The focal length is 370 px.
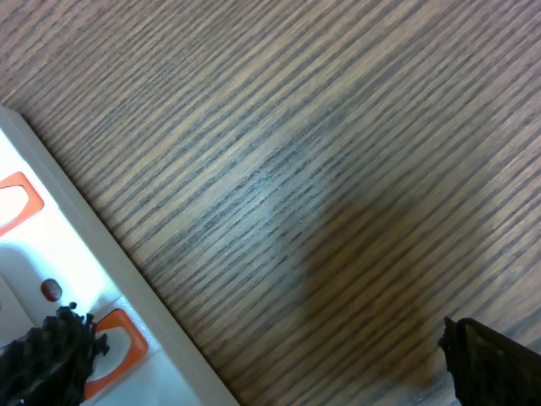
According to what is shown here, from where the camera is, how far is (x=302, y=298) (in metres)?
0.121

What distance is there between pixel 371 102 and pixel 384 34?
24mm

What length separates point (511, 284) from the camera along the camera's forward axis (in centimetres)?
11.2

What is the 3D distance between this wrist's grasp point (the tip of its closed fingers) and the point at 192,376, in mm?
33

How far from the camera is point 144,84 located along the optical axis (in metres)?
0.135

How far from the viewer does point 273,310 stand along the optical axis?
122 mm

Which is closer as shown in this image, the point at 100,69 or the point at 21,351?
the point at 21,351

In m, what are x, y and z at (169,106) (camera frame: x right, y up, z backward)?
(-0.037, 0.035, -0.133)

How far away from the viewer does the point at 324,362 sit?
118 millimetres

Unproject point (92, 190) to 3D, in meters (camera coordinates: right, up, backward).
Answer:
(-0.065, 0.005, -0.135)

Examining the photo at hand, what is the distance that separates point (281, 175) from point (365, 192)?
1.13 inches

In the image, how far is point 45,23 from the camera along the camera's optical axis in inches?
5.61

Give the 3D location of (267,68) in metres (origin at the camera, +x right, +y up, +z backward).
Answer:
(-0.001, 0.047, -0.129)

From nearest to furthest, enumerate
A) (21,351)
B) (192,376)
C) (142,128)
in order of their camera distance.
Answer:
(21,351) < (192,376) < (142,128)

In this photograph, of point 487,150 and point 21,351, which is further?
point 487,150

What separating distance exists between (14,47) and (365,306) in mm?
164

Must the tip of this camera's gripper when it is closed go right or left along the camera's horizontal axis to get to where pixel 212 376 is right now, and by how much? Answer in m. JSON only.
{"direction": "left", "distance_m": 0.020}

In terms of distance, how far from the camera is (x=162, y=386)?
10.4 cm

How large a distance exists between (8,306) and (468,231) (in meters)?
0.131

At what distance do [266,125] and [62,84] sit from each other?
0.082m

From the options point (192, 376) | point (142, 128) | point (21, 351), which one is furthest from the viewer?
point (142, 128)

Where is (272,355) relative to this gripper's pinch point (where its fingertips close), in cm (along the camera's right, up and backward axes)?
(0.0, -1.6, -2.6)

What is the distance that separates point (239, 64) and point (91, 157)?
0.211 ft

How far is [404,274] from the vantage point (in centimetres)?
11.7

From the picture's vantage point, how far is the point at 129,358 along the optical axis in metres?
0.105

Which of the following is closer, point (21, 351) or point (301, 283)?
point (21, 351)

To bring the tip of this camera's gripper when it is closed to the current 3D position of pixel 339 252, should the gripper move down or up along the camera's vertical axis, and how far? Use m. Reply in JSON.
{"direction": "up", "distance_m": 0.018}
